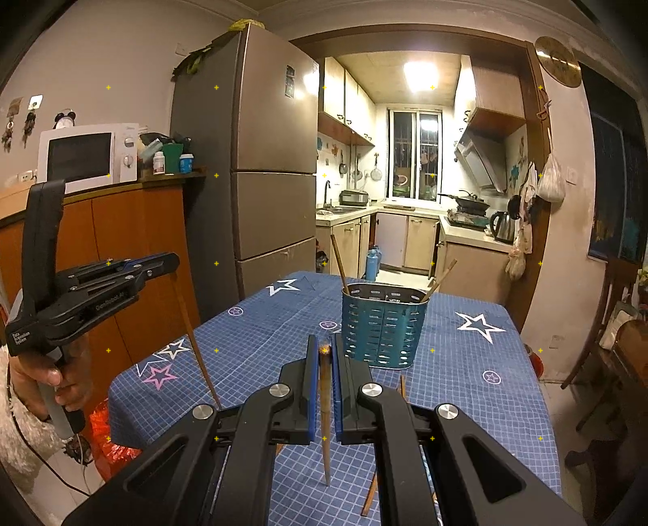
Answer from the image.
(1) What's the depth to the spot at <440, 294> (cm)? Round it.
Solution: roughly 75cm
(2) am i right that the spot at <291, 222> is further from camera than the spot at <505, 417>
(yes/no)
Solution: yes
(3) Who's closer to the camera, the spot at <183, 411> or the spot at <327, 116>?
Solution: the spot at <183, 411>
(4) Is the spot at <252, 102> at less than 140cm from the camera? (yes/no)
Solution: yes
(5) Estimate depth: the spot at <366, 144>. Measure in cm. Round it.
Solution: roughly 305cm
